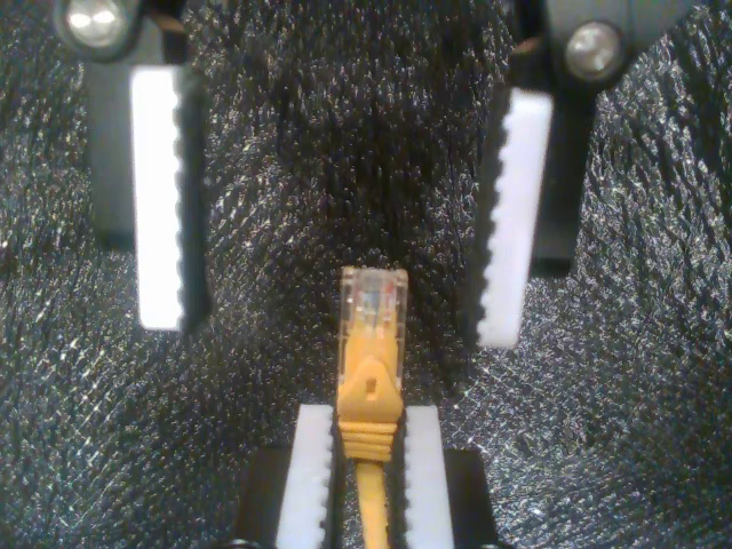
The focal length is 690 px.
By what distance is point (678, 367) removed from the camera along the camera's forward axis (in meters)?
0.389

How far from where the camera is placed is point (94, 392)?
40.9cm

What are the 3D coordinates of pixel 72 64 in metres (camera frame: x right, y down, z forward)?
(-0.176, -0.120, 0.409)

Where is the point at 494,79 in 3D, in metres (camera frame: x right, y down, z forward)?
(0.068, -0.108, 0.394)

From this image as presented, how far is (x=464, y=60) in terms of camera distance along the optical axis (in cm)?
39.4

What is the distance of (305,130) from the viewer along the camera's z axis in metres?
0.399

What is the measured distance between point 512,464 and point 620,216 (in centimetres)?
15.1

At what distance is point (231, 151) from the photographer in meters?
0.401

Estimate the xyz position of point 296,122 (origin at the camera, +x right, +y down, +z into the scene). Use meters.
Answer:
(-0.044, -0.085, 0.399)

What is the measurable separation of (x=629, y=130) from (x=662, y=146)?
0.020m

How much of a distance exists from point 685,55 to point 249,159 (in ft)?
0.818

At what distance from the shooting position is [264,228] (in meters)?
0.401

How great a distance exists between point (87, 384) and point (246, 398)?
0.094 m

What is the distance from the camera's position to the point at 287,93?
399mm

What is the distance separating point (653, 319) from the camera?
0.391 meters

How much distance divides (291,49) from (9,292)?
0.717 ft

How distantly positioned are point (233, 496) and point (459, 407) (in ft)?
0.453

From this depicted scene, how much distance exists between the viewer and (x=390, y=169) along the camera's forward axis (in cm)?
39.8
